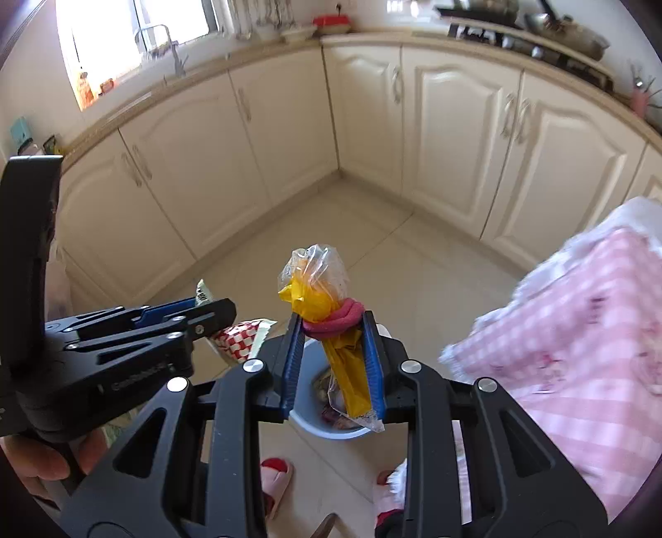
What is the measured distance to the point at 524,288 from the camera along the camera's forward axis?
0.833ft

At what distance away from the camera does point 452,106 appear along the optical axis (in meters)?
0.649

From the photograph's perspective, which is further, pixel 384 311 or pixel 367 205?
pixel 367 205

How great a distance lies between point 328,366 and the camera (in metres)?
0.676

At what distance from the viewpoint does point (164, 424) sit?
0.046 meters

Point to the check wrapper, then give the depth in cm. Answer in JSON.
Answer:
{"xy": [237, 339], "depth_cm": 13.4}

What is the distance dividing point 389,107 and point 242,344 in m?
0.981

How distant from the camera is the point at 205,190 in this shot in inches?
35.21

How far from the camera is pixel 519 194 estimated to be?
25.43 inches

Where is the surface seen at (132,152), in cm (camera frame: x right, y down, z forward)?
(-66.6, -34.3, 60.4)

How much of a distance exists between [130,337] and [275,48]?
1061mm

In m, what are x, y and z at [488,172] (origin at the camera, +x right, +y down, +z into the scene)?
(0.513, -0.274, 0.699)

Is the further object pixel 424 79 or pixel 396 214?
pixel 396 214

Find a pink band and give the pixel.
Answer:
(335, 316)

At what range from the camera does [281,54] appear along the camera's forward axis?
0.756m

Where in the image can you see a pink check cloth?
(579, 352)

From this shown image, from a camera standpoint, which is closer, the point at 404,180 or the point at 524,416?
the point at 524,416

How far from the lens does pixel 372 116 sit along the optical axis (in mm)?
933

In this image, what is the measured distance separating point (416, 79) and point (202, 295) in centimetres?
88.1

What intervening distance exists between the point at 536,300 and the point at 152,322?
0.322m

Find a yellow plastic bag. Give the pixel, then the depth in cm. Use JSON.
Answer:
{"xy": [342, 372], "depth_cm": 11.2}
